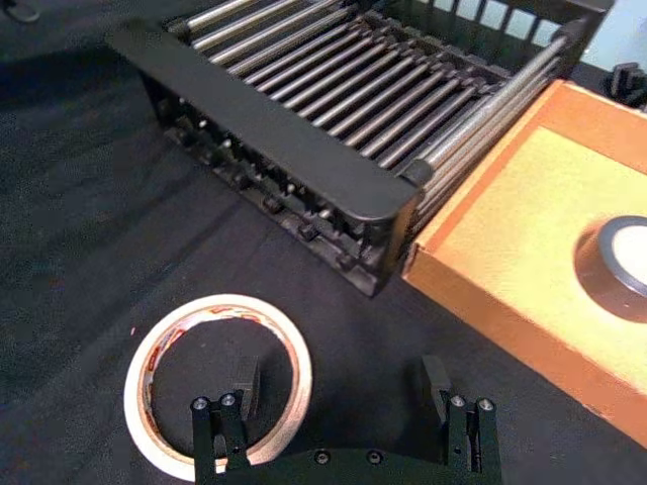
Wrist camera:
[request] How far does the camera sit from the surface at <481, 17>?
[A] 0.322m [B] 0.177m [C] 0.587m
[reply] A
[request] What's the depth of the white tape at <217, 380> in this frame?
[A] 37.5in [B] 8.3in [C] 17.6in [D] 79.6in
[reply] B
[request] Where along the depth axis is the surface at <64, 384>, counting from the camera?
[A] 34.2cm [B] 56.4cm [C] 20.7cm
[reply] C
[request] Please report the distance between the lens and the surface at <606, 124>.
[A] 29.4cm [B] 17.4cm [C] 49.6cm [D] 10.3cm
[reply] A
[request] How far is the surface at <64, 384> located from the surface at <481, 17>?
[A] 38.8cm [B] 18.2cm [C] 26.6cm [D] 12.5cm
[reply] A
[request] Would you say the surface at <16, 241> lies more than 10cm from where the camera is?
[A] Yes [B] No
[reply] A
